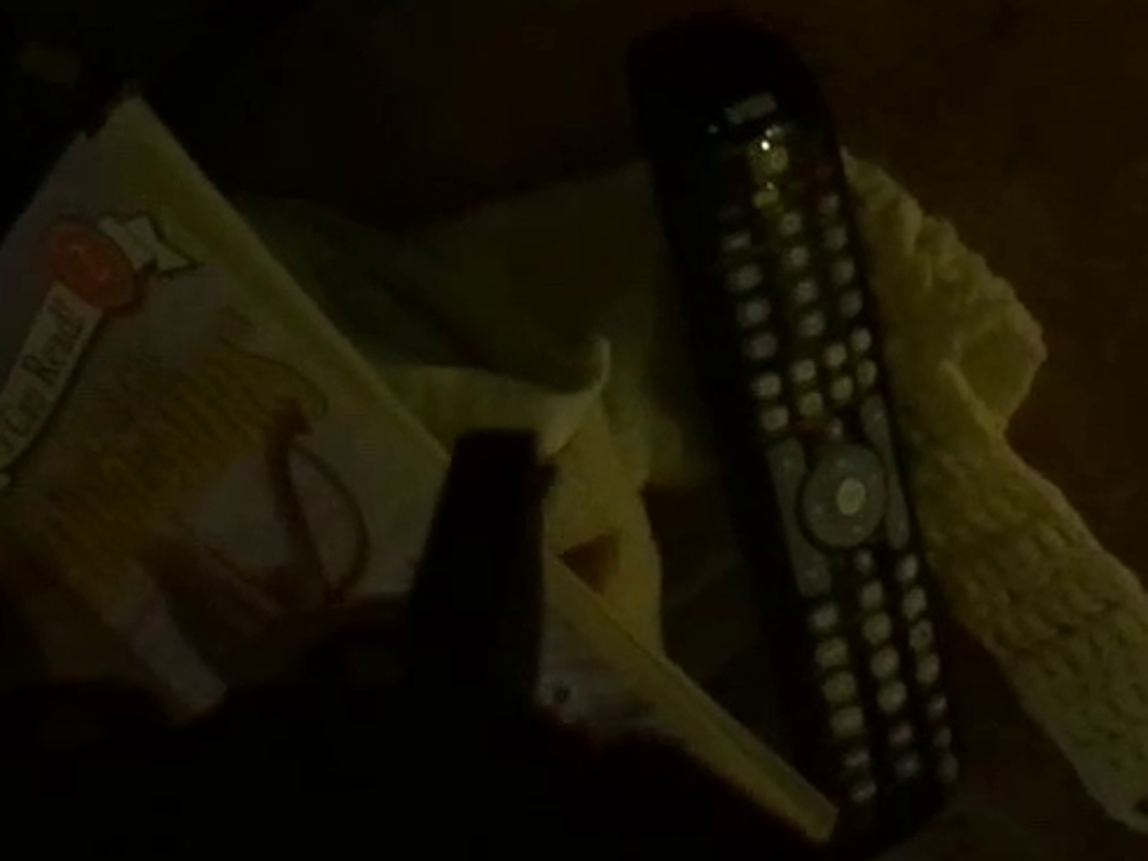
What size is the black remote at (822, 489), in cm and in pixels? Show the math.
Real span ≈ 20.7 cm
Edges: (711, 19), (904, 834)
Span in the image = √((904 - 711)² + (834 - 19)²) = 838 px
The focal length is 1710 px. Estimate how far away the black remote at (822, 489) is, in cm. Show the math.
Depth = focal length × real span / span in the image = 1710 × 20.7 / 838 = 42.2 cm
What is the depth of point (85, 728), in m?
0.105
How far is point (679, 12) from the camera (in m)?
0.434
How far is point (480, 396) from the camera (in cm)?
38.2
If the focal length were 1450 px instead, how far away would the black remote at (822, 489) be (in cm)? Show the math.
Depth = focal length × real span / span in the image = 1450 × 20.7 / 838 = 35.8 cm
